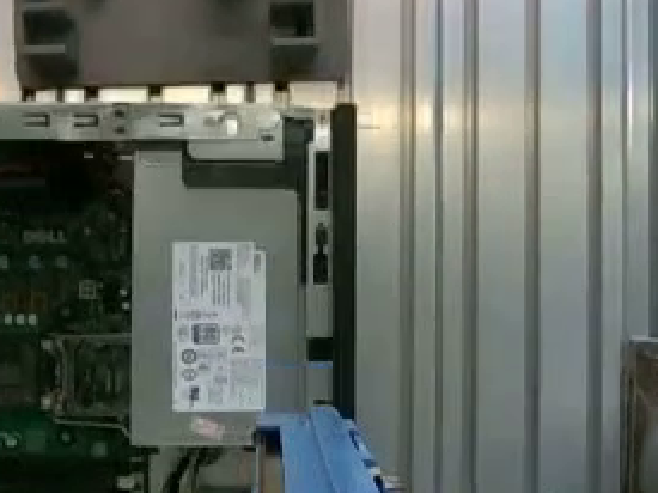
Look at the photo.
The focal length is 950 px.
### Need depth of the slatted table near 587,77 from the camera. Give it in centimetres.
62.2 centimetres.

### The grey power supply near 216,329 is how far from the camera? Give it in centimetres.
43.3 centimetres.

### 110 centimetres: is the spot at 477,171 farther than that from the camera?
Nope.

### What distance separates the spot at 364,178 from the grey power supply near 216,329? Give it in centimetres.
20.4 centimetres.

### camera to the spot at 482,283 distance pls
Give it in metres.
0.606 metres.

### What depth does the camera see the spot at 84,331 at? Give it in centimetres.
56.5 centimetres.

